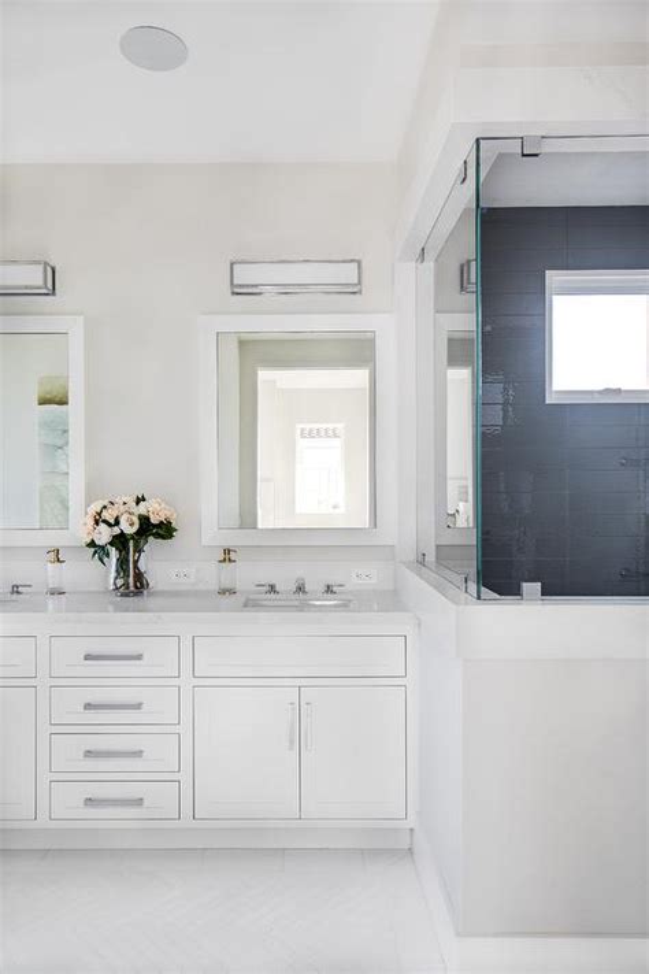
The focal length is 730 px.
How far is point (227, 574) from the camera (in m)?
3.102
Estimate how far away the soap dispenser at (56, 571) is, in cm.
309.0
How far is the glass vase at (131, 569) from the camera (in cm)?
307.6
